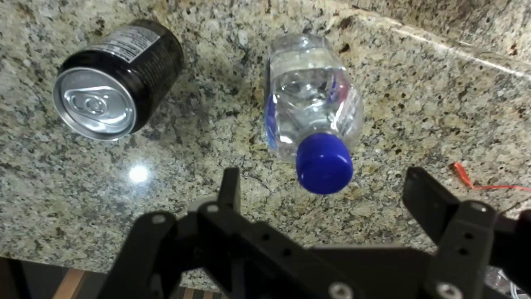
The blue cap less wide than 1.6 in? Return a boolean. True
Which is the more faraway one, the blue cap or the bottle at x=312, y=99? The bottle
